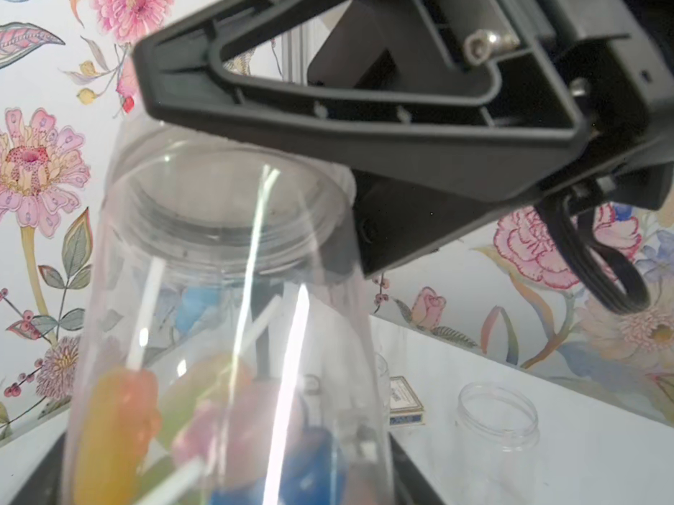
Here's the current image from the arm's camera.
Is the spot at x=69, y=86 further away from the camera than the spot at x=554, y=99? yes
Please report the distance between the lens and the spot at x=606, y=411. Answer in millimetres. 666 millimetres
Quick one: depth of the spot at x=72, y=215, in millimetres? 562 millimetres
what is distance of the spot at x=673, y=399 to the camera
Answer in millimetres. 722 millimetres
